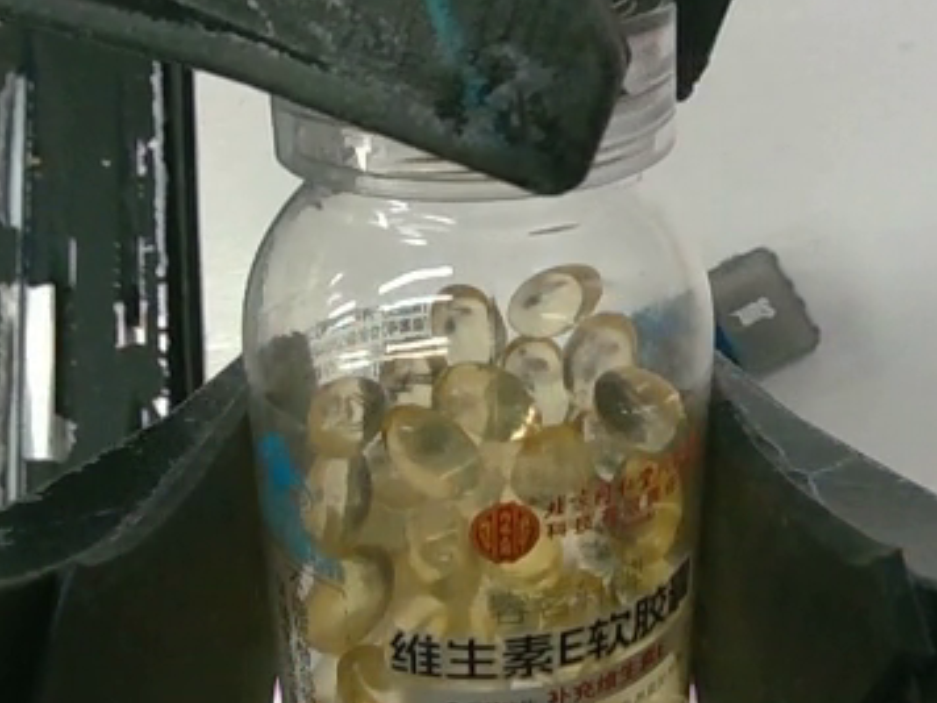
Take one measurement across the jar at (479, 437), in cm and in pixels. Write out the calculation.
Real size ~ 4.5 cm
Endpoints: (258, 461), (703, 414)
Apparent size = sqrt((703 - 258)**2 + (461 - 414)**2) = 447 px
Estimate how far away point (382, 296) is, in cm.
9.0
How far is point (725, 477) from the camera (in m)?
0.107
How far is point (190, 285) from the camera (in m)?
0.401
